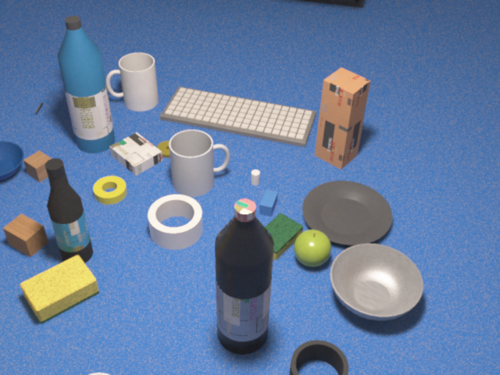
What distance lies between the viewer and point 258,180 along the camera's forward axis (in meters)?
1.358

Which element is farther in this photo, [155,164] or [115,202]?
[155,164]

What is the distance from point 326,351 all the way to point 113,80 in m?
0.947

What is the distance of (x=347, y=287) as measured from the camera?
1.159 meters

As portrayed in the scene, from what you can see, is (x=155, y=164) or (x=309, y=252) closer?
(x=309, y=252)

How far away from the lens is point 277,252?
47.24 inches

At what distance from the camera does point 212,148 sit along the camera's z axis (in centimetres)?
128.3

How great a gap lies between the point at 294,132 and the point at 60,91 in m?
0.611

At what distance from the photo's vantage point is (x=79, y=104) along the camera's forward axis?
133.4 cm

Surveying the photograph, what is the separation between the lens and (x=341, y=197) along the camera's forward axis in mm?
1334

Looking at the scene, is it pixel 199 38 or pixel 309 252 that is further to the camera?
pixel 199 38

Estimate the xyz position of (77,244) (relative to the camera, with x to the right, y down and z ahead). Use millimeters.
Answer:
(-317, 105, 1156)

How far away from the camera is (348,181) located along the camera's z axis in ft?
4.427

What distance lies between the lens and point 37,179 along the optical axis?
1353 mm

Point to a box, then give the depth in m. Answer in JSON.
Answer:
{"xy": [341, 117], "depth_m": 1.318}

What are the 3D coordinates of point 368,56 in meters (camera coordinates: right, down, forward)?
(0.329, -0.364, 1.749)

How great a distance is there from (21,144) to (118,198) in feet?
1.023

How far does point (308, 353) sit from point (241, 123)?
638 mm
